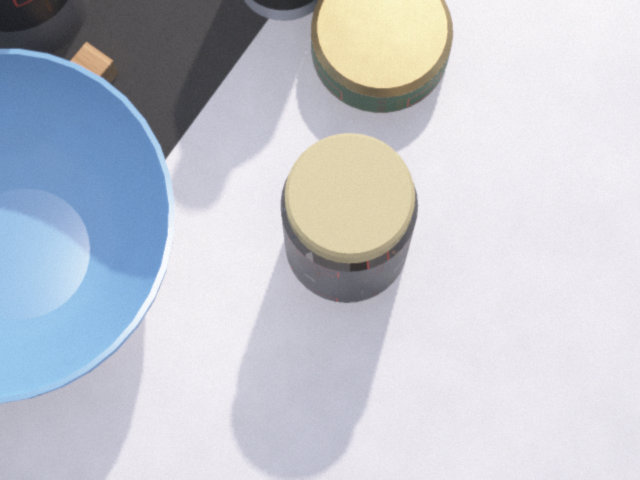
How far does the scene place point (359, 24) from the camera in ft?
2.428

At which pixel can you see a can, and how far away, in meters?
[381, 50], 0.736 meters

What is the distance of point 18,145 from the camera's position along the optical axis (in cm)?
74.2

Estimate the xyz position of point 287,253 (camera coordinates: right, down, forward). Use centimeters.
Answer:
(-1.8, 0.8, 71.1)

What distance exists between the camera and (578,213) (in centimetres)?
74.7

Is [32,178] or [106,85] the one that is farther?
[32,178]

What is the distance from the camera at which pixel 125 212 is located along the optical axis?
72.9 cm

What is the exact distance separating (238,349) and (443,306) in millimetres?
122

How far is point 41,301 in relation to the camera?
2.393 feet

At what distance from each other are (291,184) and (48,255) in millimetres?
177

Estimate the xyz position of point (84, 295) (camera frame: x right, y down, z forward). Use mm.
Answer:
(-137, 32, 728)

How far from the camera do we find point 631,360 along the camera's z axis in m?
0.724

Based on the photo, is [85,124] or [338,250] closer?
[338,250]

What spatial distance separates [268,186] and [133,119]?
10.2 centimetres

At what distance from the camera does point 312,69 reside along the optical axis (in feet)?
2.528

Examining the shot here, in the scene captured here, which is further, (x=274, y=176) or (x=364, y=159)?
(x=274, y=176)

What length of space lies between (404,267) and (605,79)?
17.3cm

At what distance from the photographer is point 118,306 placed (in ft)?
2.328
